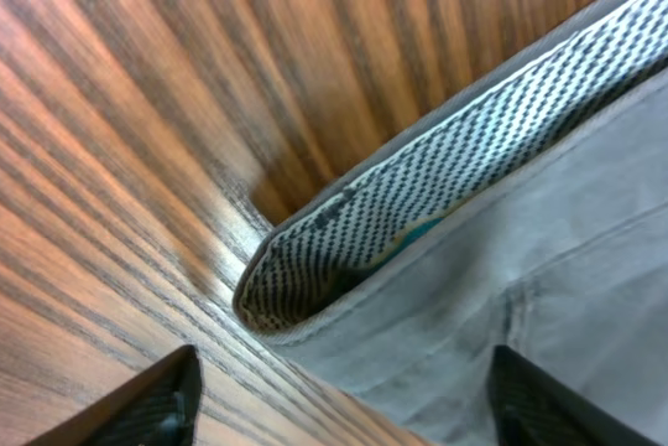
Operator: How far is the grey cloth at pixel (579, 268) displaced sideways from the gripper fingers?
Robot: 59 mm to the right
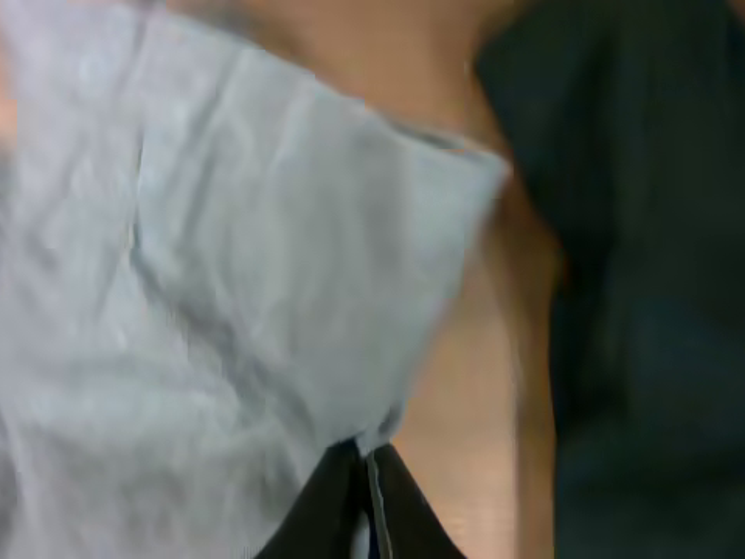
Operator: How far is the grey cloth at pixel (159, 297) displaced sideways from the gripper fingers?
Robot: 101 mm to the left
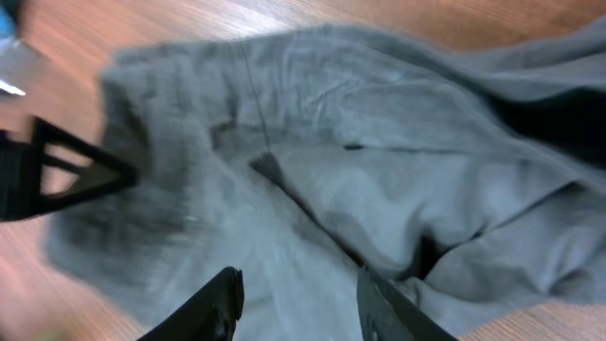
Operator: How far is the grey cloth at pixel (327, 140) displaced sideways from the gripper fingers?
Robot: 20 mm to the right
